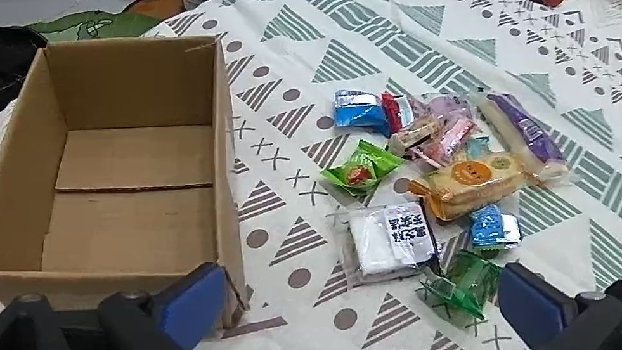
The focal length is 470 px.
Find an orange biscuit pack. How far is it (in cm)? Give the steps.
Position in the image: (471, 181)
Opposite edges: (459, 161), (479, 208)
Size in the image = √((479 - 459)² + (208 - 161)²) = 51 px
Actual size ≈ 4.2 cm
Distance = focal length · actual size / size in the image = 470 · 4.2 / 51 = 38.7 cm
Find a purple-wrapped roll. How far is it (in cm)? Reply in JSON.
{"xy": [522, 139], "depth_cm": 43.0}
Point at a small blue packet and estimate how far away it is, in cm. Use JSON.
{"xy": [493, 229], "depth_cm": 34.2}
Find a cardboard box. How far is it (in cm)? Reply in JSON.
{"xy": [114, 165], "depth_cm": 35.2}
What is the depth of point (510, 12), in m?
0.628
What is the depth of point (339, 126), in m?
0.411
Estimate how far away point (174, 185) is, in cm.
35.3
